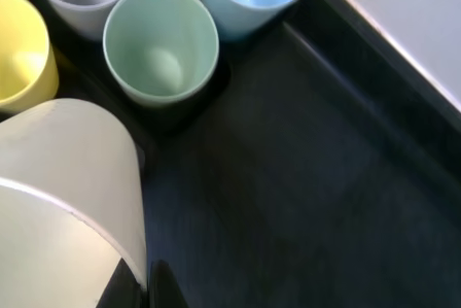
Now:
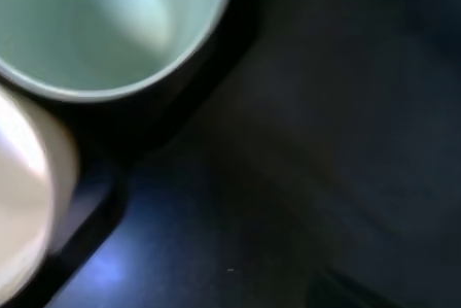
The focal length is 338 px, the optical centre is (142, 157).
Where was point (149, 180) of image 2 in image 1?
[158, 161]
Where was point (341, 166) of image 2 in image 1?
[266, 160]
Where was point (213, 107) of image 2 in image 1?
[196, 122]
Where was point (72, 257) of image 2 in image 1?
hidden
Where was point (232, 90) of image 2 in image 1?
[206, 114]
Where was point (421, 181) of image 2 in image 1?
[310, 172]
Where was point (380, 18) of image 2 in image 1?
[284, 82]
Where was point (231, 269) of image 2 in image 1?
[203, 218]
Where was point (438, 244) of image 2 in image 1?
[321, 209]
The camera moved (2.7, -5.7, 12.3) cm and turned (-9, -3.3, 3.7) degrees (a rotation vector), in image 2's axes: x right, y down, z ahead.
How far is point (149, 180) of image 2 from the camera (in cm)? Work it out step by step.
Match in image 1: (158, 161)
Lens distortion: small
Corrected for the turn = (158, 161) rotated by (9, 3.3, -3.7) degrees = (176, 106)
Parallax in y = 106 - 180 = -74 px
Pixels from centre = 106 - 157 = -51 px
Depth = (focal length * move down - pixels from centre * move ahead) / parallax = (338 * (-5.7) - (-51) * 12.3) / (-74) = (-1926.6 - (-627.3)) / (-74) = -1299.3 / (-74) = 17.6 cm
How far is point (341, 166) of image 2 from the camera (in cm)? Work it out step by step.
Match in image 1: (266, 160)
Lens distortion: small
Corrected for the turn = (266, 160) rotated by (9, 3.3, -3.7) degrees = (289, 97)
Parallax in y = 97 - 166 = -69 px
Pixels from centre = 97 - 157 = -60 px
Depth = (focal length * move down - pixels from centre * move ahead) / parallax = (338 * (-5.7) - (-60) * 12.3) / (-69) = (-1926.6 - (-738)) / (-69) = -1188.6 / (-69) = 17.2 cm
